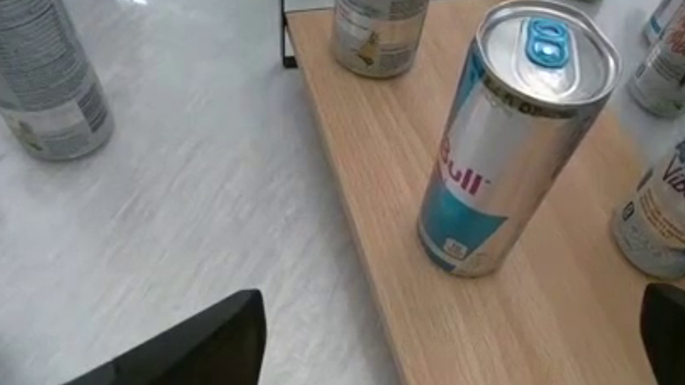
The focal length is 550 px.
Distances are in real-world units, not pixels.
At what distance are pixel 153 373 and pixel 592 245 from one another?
11.13 inches

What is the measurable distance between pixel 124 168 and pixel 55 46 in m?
0.087

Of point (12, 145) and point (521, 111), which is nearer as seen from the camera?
point (521, 111)

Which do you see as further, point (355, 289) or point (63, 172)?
point (63, 172)

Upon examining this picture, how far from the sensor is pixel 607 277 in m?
0.289

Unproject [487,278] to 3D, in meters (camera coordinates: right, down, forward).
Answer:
(0.078, 0.046, 0.286)

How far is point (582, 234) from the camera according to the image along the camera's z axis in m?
0.303

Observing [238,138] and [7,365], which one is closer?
[7,365]

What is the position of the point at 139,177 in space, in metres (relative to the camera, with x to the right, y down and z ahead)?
(-0.125, -0.009, 0.359)

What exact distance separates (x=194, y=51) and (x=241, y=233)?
0.159 metres

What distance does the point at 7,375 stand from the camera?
28.7 centimetres

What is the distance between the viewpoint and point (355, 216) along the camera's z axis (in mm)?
304

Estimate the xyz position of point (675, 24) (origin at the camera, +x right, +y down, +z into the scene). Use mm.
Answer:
(239, -121, 376)

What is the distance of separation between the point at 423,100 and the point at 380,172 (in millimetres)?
63

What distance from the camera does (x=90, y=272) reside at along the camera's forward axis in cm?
32.1

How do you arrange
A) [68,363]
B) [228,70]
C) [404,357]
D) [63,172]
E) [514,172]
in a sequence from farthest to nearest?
[228,70]
[63,172]
[68,363]
[404,357]
[514,172]

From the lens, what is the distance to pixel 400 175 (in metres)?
0.320

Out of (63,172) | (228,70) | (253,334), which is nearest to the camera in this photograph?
(253,334)

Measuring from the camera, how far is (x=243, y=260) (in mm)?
331

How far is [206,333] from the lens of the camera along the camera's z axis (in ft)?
0.276

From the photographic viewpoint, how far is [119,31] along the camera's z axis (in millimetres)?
430

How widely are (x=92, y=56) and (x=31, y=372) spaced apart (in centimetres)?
22.5

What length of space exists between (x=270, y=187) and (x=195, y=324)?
0.275m
